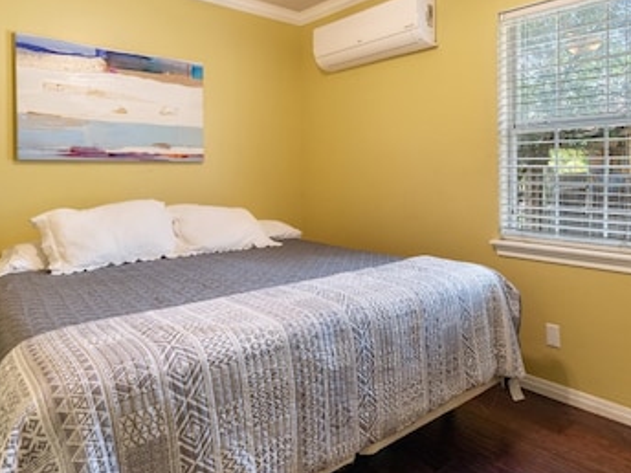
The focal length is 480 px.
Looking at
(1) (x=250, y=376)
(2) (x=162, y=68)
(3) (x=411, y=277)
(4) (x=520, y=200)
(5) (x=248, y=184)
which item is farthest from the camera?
(5) (x=248, y=184)

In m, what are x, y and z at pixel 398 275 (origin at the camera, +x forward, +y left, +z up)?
(2.04, -0.36, -0.16)

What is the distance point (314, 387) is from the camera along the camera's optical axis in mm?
1538

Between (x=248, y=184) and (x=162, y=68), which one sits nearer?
(x=162, y=68)

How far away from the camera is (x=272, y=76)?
3.70 metres

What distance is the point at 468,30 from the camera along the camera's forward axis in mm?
2644

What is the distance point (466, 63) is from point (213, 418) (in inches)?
91.3

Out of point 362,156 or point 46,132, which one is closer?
point 46,132

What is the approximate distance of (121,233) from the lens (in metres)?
2.59

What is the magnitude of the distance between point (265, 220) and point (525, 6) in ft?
7.12

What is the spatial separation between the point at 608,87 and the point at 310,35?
7.62 feet

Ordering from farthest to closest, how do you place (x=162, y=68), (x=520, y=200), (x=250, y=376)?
1. (x=162, y=68)
2. (x=520, y=200)
3. (x=250, y=376)

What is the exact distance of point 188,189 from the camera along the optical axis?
3.35 m

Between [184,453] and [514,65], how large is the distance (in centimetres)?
240

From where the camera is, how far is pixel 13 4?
2578mm

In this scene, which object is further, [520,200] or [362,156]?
[362,156]

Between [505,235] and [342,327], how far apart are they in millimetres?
1441

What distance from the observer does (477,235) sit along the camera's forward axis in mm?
2757

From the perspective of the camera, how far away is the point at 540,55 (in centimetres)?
240

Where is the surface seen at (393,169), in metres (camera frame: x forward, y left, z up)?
(3.21, -0.53, 0.47)

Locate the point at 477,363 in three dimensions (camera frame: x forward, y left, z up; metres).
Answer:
(2.05, -0.68, -0.52)

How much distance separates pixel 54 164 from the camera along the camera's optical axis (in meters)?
2.82

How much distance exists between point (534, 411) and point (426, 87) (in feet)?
6.21
